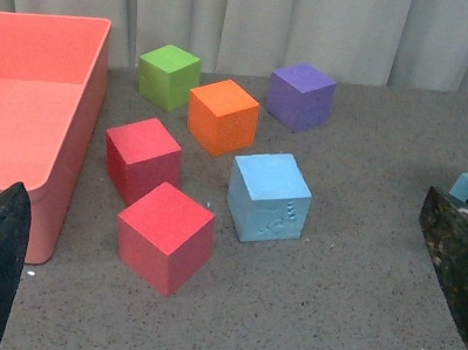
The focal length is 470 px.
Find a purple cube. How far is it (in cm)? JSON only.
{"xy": [300, 91], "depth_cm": 57.8}
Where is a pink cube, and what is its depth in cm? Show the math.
Position in the image: (164, 231)
Edge pixels: (132, 268), (196, 204)
Apparent size = √((196 − 132)² + (268 − 204)²) = 91 px
True size ≈ 8.0 cm
Depth = focal length × true size / apparent size = 470 × 8.0 / 91 = 41.3 cm
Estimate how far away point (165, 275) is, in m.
0.378
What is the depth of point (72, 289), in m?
0.394
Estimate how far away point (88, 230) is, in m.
0.451
